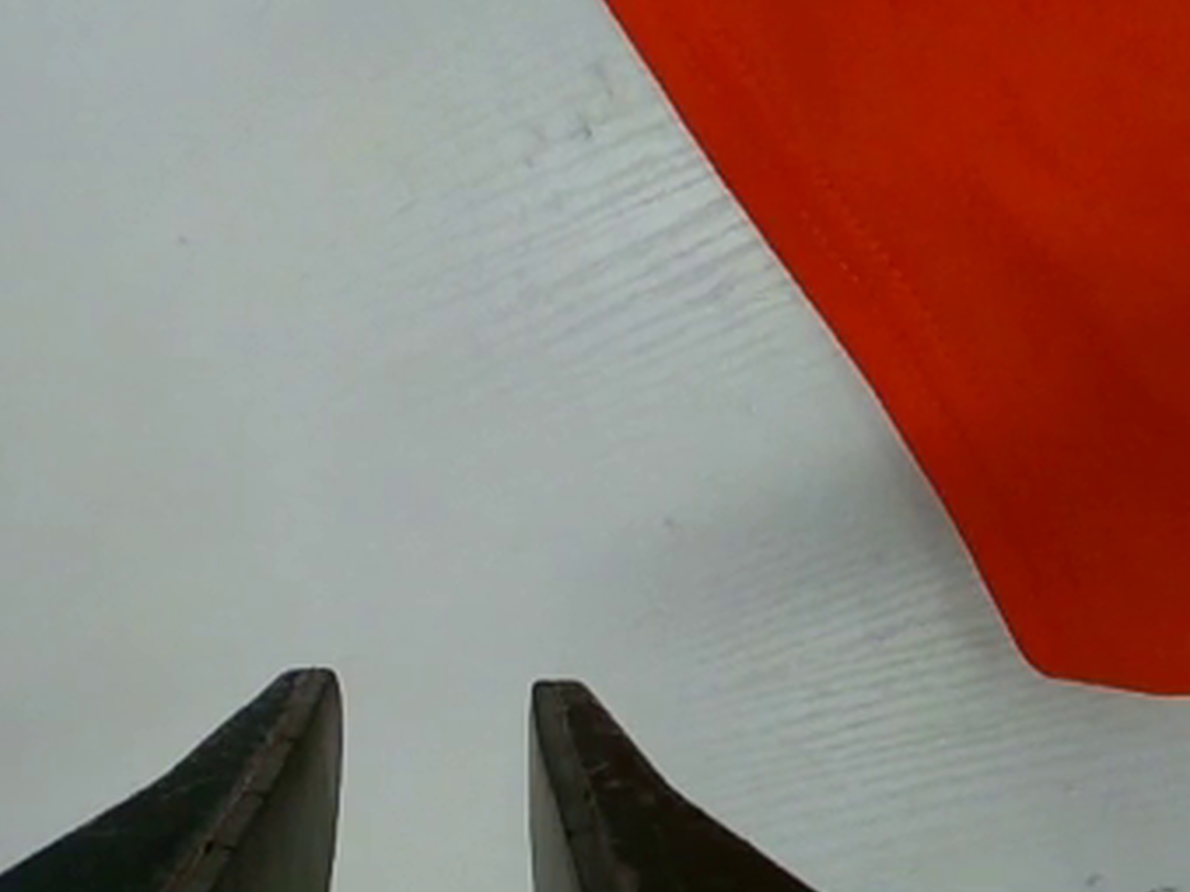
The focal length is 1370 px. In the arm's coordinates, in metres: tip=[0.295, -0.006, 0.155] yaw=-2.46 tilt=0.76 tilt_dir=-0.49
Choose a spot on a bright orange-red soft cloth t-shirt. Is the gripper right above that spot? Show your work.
Bright orange-red soft cloth t-shirt: pixel (1139, 43)
Where the gripper would land: (705, 505)
Offset right in the picture ≈ 0.073 m
Offset up in the picture ≈ 0.085 m
Picture right, in the arm's axes = (cos(yaw), sin(yaw)) = (cos(-2.46), sin(-2.46)) = (-0.777, -0.630)
Picture up, in the arm's axes = (-sin(yaw), cos(yaw)) = (0.630, -0.777)
Move = offset right × picture right + offset up × picture up = 0.073 × (-0.777, -0.630) + 0.085 × (0.630, -0.777) = (-0.003, -0.112) m
Target = tip + move = (0.295, -0.006) + (-0.003, -0.112) = (0.292, -0.118) m
Distance to move = √((-0.003)² + (-0.112)²) = 0.112 m
Lined up (within 0.02 m)? 0.112 ≥ 0.02, so no
